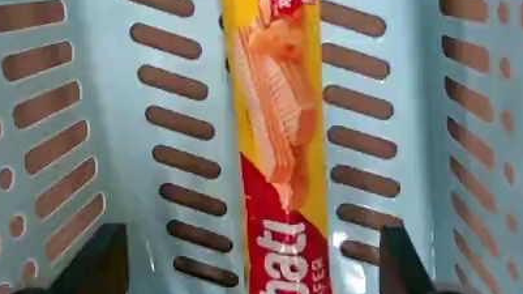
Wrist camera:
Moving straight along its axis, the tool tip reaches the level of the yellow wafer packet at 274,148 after 1 centimeter.
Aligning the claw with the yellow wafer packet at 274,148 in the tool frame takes 0.2 inches right and 1.0 inches up.
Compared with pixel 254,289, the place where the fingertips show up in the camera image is higher.
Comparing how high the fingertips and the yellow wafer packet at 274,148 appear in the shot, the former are lower.
